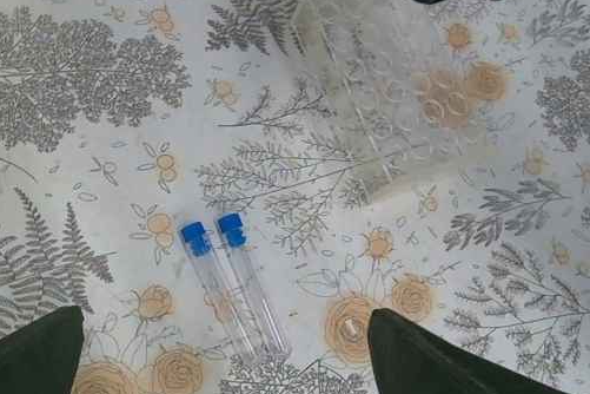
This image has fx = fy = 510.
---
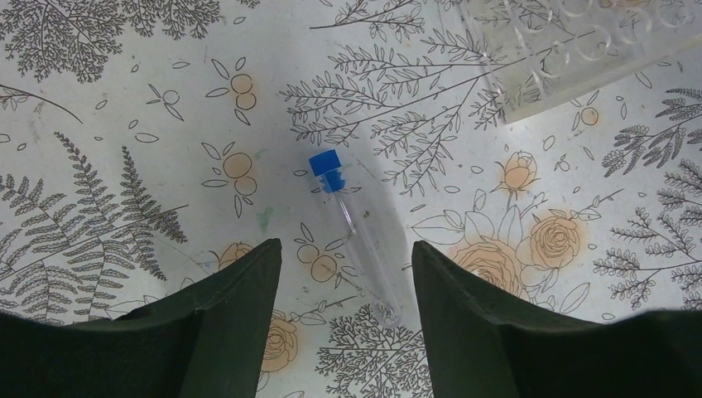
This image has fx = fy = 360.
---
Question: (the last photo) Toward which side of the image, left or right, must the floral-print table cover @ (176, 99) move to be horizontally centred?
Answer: right

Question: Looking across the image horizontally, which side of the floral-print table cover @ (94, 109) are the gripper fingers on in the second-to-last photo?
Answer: right

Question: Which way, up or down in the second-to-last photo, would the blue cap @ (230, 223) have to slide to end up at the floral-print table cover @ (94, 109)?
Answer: up

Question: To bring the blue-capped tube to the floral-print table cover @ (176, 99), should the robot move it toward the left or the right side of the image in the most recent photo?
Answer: left

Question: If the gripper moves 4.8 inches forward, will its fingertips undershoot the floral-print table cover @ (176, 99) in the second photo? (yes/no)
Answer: no

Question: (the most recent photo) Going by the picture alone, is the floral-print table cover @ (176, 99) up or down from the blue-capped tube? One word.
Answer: up

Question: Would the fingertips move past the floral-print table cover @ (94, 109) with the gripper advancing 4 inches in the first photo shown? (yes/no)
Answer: no

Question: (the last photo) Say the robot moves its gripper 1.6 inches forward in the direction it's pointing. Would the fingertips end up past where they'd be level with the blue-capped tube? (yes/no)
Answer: yes

